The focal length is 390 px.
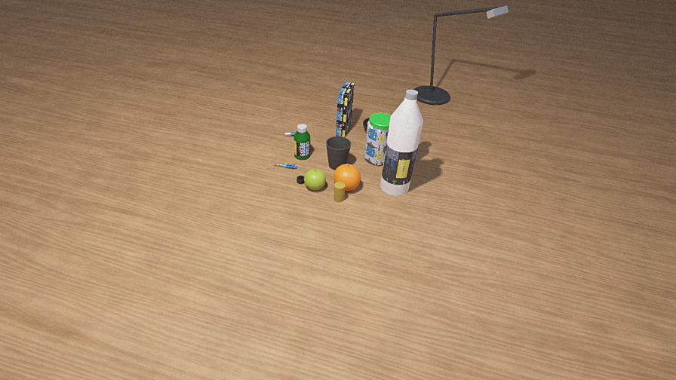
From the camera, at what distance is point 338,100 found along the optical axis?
1.301 meters

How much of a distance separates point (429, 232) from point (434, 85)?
0.972 metres

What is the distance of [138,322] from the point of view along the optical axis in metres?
0.793

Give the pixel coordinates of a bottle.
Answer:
(401,145)

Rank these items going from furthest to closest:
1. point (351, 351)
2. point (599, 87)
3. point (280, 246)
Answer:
point (599, 87) → point (280, 246) → point (351, 351)

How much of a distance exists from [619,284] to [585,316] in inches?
6.26

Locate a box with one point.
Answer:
(345, 108)

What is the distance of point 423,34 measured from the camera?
235.5cm

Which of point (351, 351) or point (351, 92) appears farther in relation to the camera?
point (351, 92)

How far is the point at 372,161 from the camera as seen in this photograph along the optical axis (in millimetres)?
1255

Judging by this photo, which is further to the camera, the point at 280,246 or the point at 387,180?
the point at 387,180

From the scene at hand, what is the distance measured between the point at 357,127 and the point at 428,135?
0.262 meters

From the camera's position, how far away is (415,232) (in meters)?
1.036

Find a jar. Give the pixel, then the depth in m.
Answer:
[376, 138], 1.197 m

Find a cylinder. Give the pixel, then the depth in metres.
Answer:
(339, 191), 1.089 metres

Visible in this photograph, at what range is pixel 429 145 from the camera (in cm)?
137.6

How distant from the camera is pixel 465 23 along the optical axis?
2.576m

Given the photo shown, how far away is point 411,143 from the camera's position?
3.409 feet

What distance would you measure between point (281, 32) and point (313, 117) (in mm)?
1010

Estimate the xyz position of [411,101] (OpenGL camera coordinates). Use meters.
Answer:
(0.188, 0.227, -0.988)

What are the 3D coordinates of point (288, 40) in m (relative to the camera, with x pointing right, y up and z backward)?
(-0.275, 0.833, -2.146)
